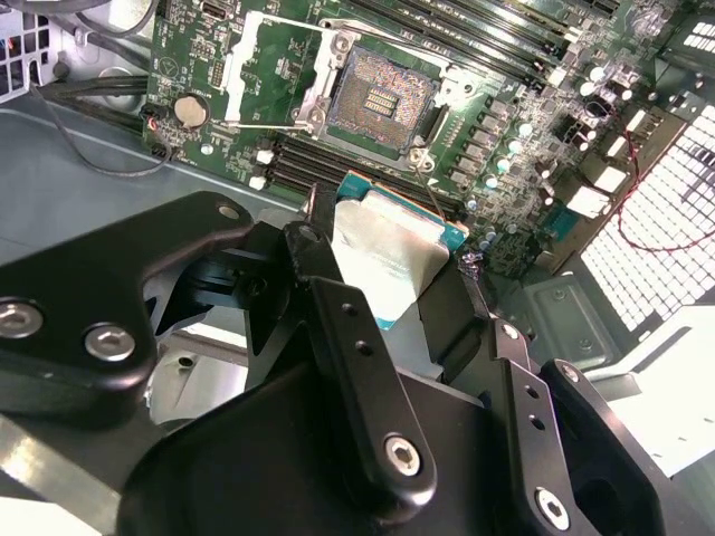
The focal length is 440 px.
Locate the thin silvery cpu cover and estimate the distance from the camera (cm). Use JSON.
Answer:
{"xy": [236, 55], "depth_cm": 22.4}

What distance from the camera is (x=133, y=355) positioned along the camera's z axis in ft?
0.20

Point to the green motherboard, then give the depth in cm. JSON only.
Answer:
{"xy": [191, 46], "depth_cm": 26.7}

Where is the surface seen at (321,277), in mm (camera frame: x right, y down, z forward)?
(-7, 3, 96)

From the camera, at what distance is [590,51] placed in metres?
0.26

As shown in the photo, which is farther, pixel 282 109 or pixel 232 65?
pixel 282 109

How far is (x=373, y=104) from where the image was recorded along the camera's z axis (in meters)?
0.28

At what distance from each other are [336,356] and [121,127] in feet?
1.02

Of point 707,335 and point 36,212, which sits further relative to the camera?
point 36,212

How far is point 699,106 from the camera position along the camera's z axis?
24.6cm

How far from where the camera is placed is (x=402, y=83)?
10.76 inches

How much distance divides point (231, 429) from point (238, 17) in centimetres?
26.2

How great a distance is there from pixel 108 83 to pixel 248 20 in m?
0.13

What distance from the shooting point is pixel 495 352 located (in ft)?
0.36

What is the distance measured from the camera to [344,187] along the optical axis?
13.7cm

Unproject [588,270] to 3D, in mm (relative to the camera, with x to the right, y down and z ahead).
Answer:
(154, 3, 292)

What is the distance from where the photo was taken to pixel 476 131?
11.30 inches

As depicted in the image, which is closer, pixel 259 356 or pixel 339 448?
pixel 339 448
